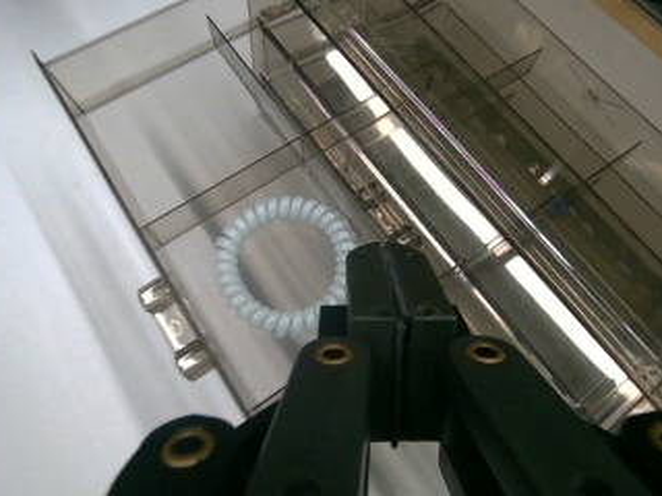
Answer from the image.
**Camera distance of pixel (468, 466) (cm)? Format: JSON**
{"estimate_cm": 6.6}

**What's the distance from my viewpoint to pixel (193, 360) (cm)? Format: JSON**
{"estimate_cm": 14.0}

**Guess how far pixel (257, 377) is from the lens. Give it in cm. Format: JSON**
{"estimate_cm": 21.6}

**How far would I have to move to get from pixel (423, 414) to pixel (83, 21) in a straight line (cm)? Format: JSON**
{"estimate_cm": 33.0}

**So how much further back is pixel (83, 21) than pixel (423, 414), then (cm)? Format: JSON**
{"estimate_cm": 21.7}

**Estimate how far pixel (193, 360) lies from pixel (520, 71) in the physical scene. Give it in cm. Format: JSON**
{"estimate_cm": 23.5}

**Let me know the depth of pixel (139, 337). Give it in cm. Format: JSON**
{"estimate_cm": 21.9}

**depth of pixel (520, 71)
Give it in cm. Format: JSON**
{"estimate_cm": 25.6}

